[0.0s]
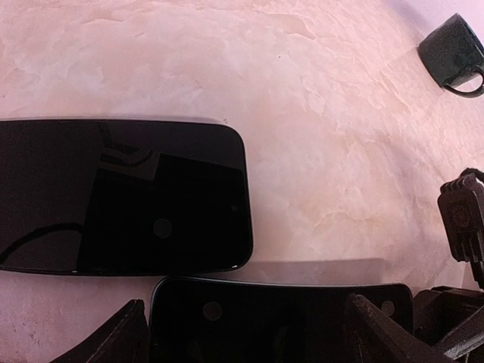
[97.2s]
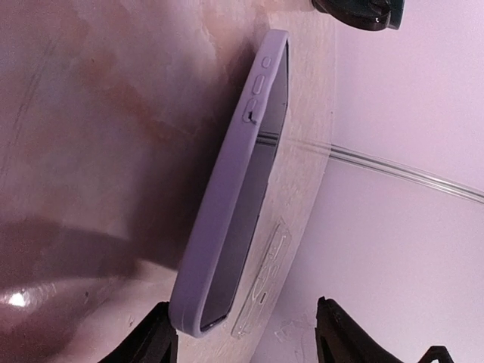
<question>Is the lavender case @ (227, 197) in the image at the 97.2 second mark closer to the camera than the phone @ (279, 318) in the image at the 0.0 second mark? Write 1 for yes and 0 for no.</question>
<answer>1</answer>
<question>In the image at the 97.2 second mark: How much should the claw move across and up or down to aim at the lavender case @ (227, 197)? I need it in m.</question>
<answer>left 0.006 and up 0.043</answer>
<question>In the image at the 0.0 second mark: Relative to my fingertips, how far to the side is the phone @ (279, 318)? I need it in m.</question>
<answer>right 0.015</answer>
